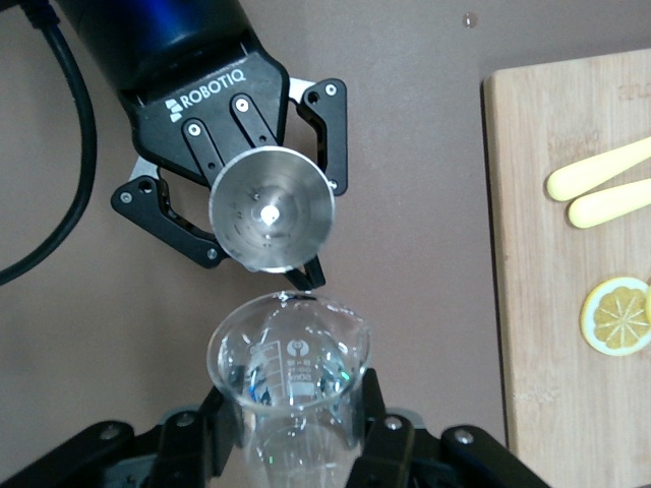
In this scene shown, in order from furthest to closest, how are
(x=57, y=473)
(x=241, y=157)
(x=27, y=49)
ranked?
(x=27, y=49)
(x=241, y=157)
(x=57, y=473)

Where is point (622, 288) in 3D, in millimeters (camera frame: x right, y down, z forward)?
(208, 30, 275)

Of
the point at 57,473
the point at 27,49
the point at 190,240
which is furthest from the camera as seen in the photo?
the point at 27,49

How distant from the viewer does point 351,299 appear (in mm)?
294

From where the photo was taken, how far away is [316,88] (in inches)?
6.48

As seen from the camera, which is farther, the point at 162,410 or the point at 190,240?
the point at 162,410

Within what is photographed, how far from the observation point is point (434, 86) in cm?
27.2

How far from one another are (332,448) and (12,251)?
28.4cm

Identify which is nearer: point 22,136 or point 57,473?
point 57,473

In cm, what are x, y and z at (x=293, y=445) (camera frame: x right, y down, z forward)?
(-1.2, 6.7, 13.0)

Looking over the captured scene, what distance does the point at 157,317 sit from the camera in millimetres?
294

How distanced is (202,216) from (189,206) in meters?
0.011

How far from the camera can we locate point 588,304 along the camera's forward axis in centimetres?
27.6

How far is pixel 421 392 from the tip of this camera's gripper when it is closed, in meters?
0.176

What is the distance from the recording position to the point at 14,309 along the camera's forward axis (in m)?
0.291

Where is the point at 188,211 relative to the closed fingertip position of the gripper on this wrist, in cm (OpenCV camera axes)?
(-8.9, -8.4, 11.8)

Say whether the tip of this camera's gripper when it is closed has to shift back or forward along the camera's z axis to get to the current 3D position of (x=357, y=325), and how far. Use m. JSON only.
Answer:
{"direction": "back", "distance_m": 0.020}

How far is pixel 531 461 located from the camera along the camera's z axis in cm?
30.1

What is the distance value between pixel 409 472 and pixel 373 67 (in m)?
0.248

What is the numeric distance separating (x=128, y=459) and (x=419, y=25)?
0.286 metres

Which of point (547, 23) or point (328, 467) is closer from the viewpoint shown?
point (328, 467)

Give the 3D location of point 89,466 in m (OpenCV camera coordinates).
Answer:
(-0.059, 0.054, 0.096)

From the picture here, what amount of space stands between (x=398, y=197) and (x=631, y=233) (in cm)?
16.4

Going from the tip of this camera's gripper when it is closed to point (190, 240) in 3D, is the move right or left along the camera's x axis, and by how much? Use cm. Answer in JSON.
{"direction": "left", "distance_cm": 4.9}

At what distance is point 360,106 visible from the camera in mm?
273

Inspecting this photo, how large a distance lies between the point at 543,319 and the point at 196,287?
25.4 cm

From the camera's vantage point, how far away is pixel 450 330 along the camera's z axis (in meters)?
0.300
